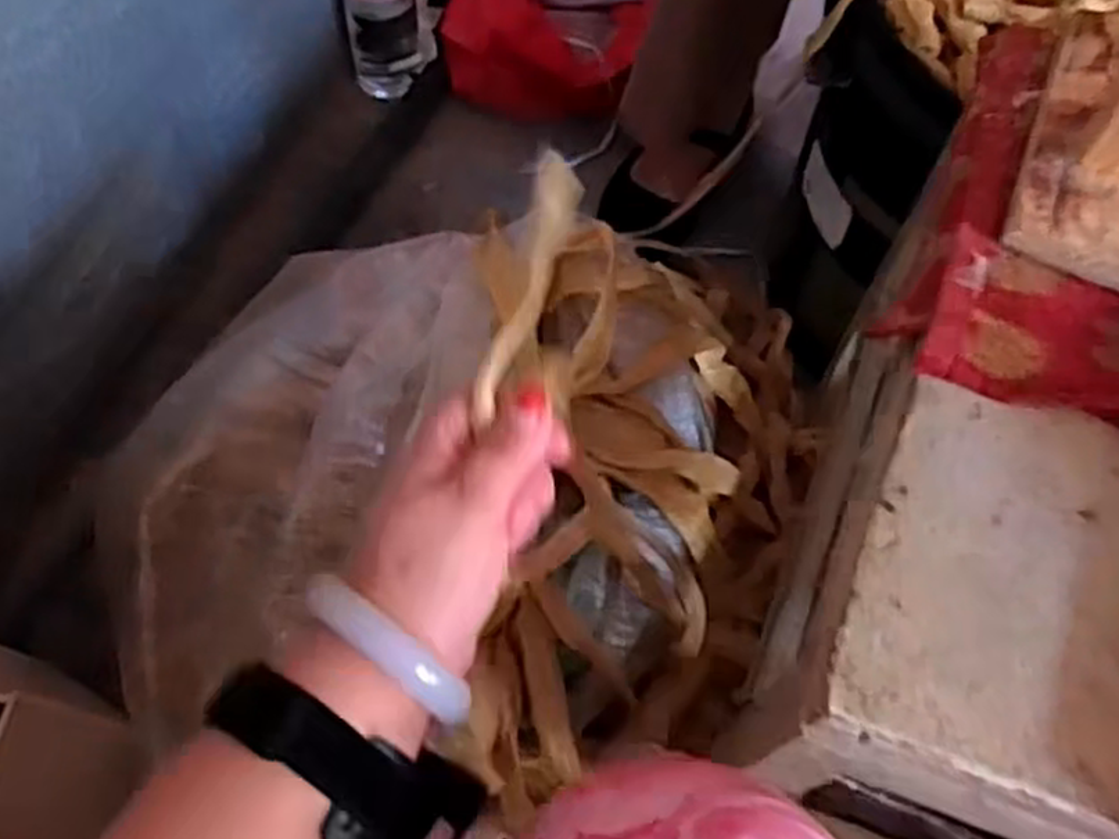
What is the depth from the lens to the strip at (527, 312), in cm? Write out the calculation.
Opposite edges: (553, 149), (535, 391)
Actual size parallel to the image plane ≈ 9.3 cm
Size in the image = √((553 - 535)² + (391 - 149)²) = 243 px
Focal length ≈ 1030 px
Distance = focal length × actual size / size in the image = 1030 × 9.3 / 243 = 39.4 cm
